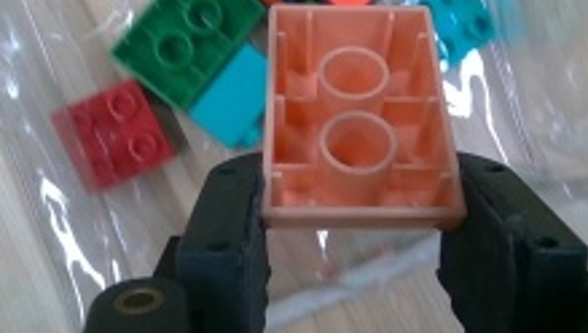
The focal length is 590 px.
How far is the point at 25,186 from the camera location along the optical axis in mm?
218

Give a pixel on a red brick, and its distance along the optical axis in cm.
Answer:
[116, 130], 20.4 cm

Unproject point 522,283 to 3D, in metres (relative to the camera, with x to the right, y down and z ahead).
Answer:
(0.028, 0.014, 0.071)

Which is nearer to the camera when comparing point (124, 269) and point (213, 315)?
point (213, 315)

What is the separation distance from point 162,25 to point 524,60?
0.150 metres

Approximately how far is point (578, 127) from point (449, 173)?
0.626ft

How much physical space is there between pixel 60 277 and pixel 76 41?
3.49 inches

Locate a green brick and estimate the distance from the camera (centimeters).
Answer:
(186, 30), 20.6 centimeters

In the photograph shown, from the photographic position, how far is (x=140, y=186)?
22.5 centimetres

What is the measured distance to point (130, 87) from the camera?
0.203 meters

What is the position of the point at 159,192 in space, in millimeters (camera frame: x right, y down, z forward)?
(-51, 10, 226)

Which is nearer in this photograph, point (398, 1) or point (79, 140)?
point (79, 140)

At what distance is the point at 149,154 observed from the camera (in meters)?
0.205

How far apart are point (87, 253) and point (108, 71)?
2.73 inches

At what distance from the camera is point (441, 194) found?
0.297 feet

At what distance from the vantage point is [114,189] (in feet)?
0.733

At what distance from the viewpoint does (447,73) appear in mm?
241

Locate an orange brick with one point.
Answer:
[358,111]

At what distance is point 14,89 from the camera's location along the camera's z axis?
0.217 m

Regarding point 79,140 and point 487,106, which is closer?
point 79,140
